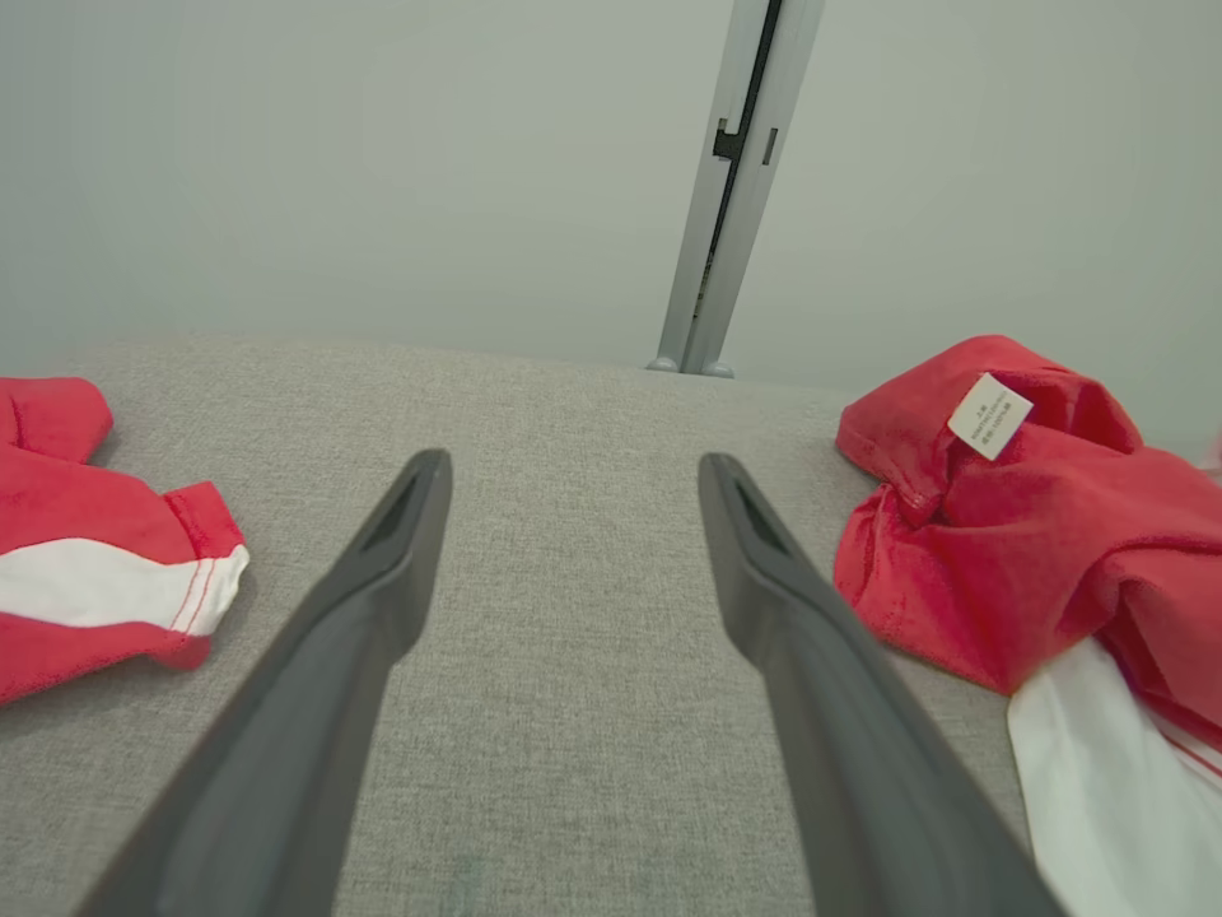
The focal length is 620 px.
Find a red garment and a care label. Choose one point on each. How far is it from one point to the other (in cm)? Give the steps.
Red garment: pixel (1060, 543), depth ≈ 20.6 cm
Care label: pixel (988, 418), depth ≈ 24.3 cm
Offset in the image plane ≈ 4.4 cm
Depth offset = 24.3 - 20.6 = 3.7 cm
Total distance = √(offset in the image plane² + depth offset²) = √(4.4² + 3.7²) = 5.7 cm
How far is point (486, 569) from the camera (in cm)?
24.5
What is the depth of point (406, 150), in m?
0.62
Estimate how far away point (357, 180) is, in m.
0.63
